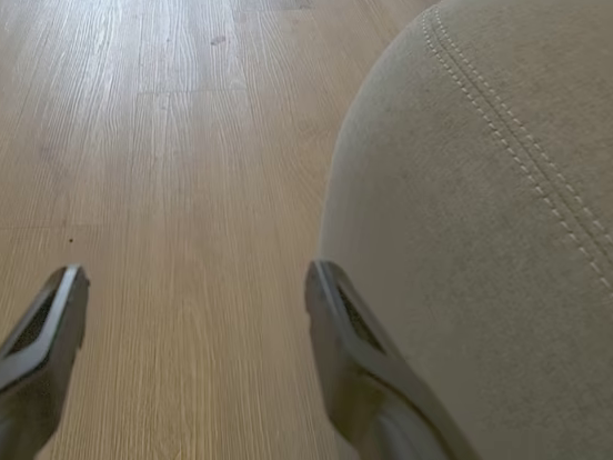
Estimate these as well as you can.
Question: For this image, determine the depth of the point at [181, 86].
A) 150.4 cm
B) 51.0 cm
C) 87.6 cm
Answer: C) 87.6 cm

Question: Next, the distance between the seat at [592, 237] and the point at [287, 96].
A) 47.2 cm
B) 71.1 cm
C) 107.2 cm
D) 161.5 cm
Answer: B) 71.1 cm

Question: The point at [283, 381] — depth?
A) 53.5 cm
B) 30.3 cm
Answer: A) 53.5 cm

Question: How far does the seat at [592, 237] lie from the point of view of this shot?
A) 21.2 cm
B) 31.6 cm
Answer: A) 21.2 cm

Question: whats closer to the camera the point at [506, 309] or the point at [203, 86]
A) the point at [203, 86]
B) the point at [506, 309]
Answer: B) the point at [506, 309]

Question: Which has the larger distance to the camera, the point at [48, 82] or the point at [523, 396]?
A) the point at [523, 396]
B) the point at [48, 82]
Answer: B) the point at [48, 82]

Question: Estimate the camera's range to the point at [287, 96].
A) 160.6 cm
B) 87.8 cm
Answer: B) 87.8 cm

